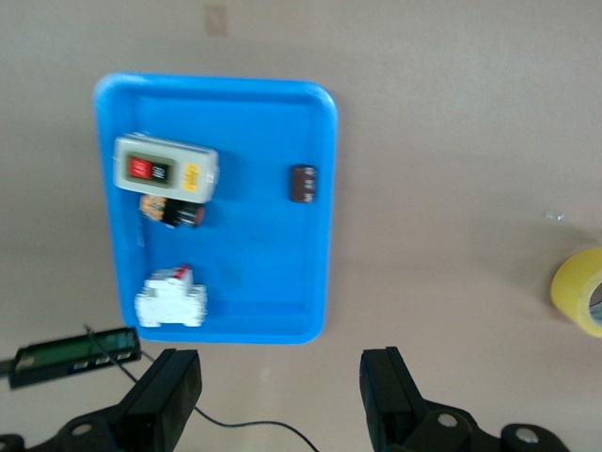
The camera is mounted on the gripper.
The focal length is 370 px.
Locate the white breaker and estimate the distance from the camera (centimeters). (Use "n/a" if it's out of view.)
(171, 300), 46.2 centimetres
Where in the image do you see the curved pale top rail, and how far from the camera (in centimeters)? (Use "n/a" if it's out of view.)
n/a
